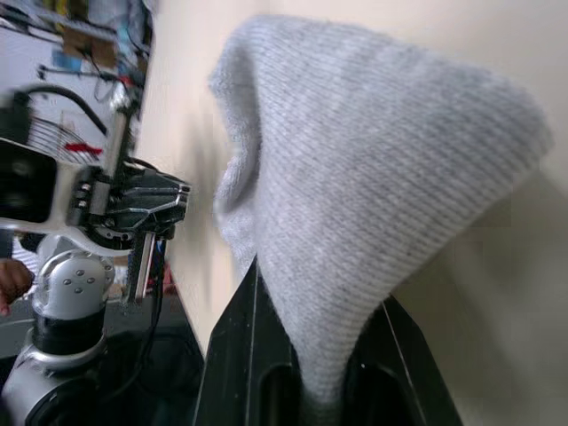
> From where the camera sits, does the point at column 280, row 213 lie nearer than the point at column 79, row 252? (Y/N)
Y
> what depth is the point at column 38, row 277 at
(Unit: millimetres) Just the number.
284
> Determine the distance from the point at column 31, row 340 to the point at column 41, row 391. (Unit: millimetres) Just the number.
47
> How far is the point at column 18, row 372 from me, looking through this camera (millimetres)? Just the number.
317
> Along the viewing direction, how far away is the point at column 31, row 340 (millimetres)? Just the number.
319
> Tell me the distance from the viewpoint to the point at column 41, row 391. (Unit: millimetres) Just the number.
306
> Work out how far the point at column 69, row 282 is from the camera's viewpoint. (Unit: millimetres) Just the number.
290
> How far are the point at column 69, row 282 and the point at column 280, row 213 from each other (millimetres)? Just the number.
295
